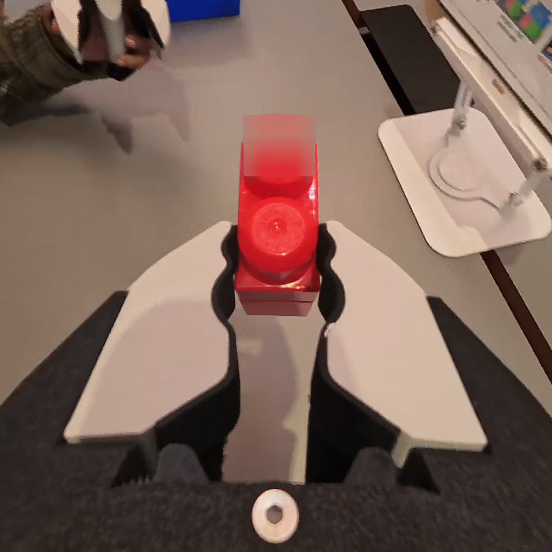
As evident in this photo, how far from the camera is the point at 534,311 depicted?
43.2cm

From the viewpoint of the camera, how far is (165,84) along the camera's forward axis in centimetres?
56.5

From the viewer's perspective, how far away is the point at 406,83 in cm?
57.0

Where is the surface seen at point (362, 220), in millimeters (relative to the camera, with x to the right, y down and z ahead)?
(110, -75, 478)

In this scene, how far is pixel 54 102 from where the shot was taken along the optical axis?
549 millimetres

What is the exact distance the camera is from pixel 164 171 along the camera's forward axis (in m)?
0.503

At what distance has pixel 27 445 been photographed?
62 millimetres

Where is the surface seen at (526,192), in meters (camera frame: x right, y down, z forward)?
(0.291, -0.101, 0.431)

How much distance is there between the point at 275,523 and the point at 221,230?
8.3cm

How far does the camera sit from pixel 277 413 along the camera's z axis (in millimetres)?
391

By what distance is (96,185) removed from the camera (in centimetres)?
49.4

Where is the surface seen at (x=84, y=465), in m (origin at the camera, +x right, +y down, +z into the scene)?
(-0.029, 0.029, 0.060)

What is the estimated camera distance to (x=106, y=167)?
0.504m
